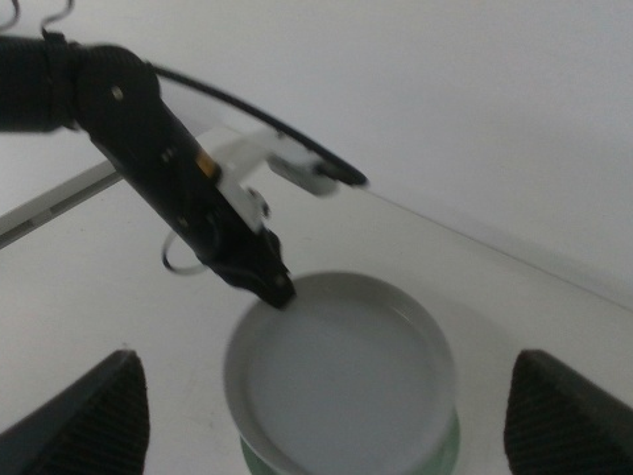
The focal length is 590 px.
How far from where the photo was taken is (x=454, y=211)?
2.273ft

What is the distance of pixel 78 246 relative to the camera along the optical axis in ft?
2.311

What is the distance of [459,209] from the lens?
2.250ft

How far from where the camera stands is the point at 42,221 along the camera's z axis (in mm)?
795

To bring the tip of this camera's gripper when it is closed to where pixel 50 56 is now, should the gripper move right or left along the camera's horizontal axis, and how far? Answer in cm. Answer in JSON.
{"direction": "left", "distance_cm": 14.8}

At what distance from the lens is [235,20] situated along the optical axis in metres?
0.766

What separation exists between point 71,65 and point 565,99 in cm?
41.3

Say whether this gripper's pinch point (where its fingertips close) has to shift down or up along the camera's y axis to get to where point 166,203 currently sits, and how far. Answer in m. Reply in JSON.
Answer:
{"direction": "up", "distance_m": 0.055}

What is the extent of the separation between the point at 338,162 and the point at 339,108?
0.281 meters

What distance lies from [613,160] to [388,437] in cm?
32.0

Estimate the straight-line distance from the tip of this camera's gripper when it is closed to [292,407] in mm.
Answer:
322

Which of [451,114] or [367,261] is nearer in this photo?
[451,114]

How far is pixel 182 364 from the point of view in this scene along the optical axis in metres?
0.568

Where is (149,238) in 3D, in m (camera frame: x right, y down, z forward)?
(-0.202, 0.001, 0.711)

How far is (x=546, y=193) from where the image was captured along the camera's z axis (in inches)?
23.69

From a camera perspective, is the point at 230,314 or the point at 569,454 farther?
the point at 230,314

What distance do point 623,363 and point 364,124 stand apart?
0.366 metres

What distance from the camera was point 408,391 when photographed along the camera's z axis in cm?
43.6

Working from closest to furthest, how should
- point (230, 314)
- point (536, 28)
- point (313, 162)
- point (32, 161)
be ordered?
point (313, 162) < point (536, 28) < point (230, 314) < point (32, 161)

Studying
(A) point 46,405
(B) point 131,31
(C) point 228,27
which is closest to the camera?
(A) point 46,405

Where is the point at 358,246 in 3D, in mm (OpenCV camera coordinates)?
(48, 10, 691)

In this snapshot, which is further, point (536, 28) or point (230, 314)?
point (230, 314)

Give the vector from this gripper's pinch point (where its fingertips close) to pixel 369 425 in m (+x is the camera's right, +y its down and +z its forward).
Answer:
(0.036, 0.099, 0.302)

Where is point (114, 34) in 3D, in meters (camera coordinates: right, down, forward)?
(-0.333, -0.333, 0.971)

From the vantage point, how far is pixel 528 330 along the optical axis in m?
0.594

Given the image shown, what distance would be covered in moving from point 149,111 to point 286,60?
1.356 feet

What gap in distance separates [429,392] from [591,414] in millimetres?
357
